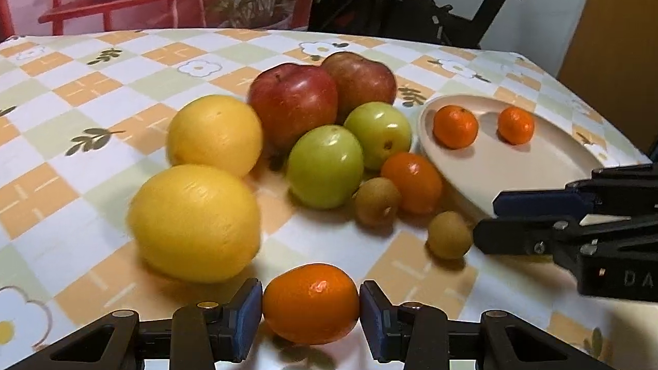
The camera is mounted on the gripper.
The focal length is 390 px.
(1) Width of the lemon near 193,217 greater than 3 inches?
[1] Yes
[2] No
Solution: [2]
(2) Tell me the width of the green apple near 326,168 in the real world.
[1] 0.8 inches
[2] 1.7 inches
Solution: [2]
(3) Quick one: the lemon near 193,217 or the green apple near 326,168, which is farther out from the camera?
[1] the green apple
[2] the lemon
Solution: [1]
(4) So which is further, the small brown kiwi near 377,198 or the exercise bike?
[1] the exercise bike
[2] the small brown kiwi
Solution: [1]
